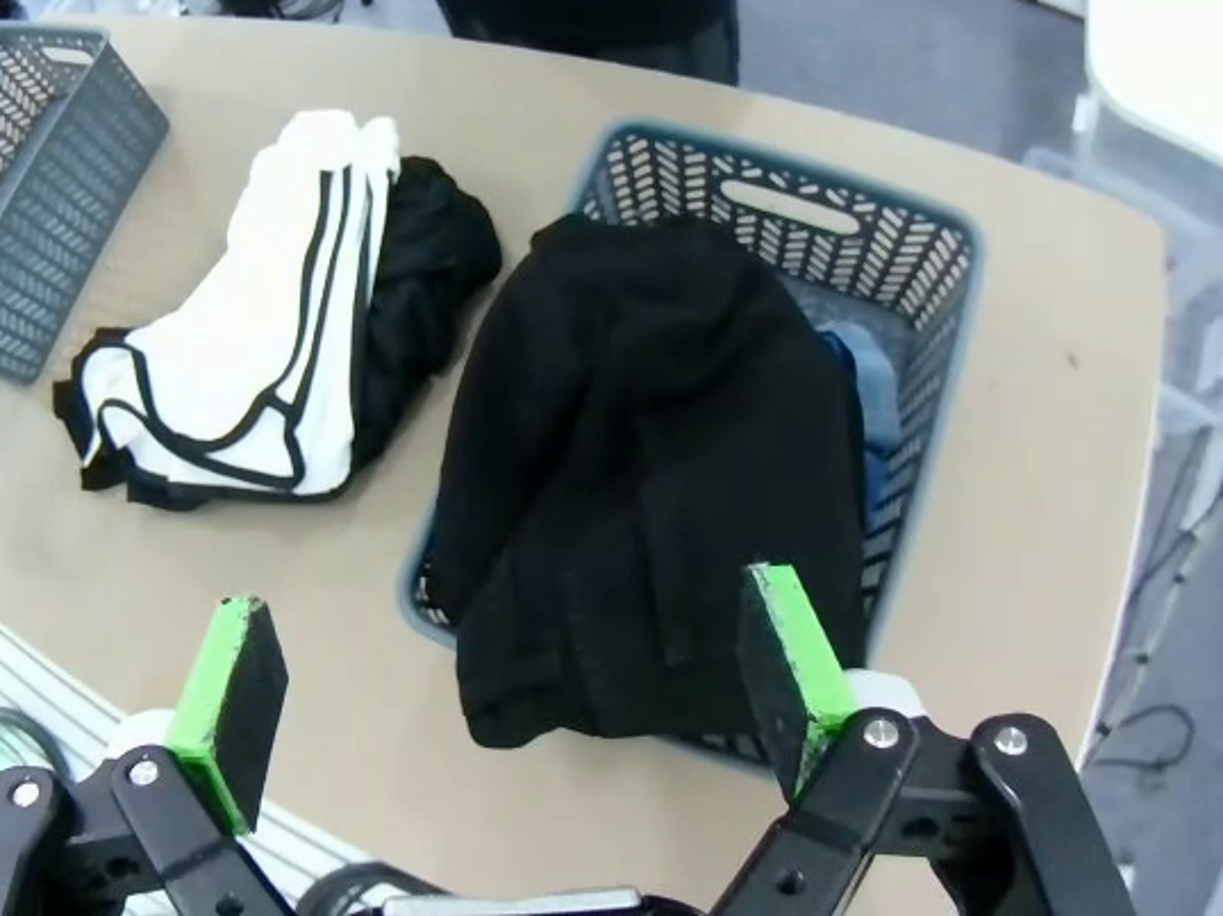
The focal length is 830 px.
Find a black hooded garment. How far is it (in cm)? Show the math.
Location: (642, 442)
Endpoints: (440, 482), (863, 476)
Size in the image = √((863 − 440)² + (482 − 476)²) = 423 px
Physical size ≈ 19.4 cm
Distance = focal length × physical size ÷ size in the image = 830 × 19.4 ÷ 423 = 38.1 cm
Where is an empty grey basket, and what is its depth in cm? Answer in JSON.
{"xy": [14, 189], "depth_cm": 53.8}
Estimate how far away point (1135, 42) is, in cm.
55.4
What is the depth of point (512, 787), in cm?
47.1
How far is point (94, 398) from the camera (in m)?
0.545
